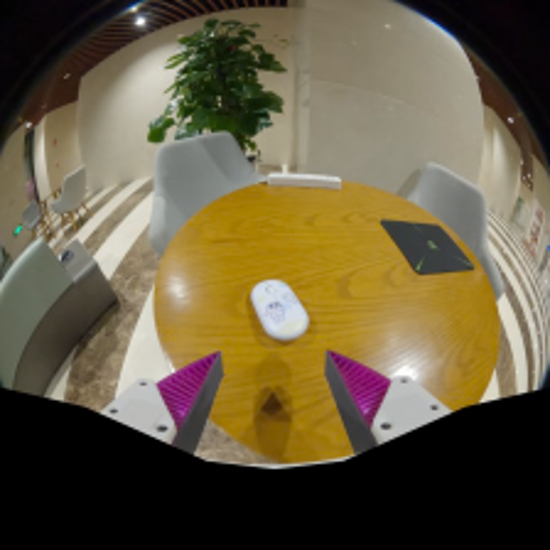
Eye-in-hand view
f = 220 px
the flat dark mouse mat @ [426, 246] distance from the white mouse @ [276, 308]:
40.3 cm
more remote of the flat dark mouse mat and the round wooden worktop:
the flat dark mouse mat
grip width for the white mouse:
5.5 cm
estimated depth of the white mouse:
27.6 cm
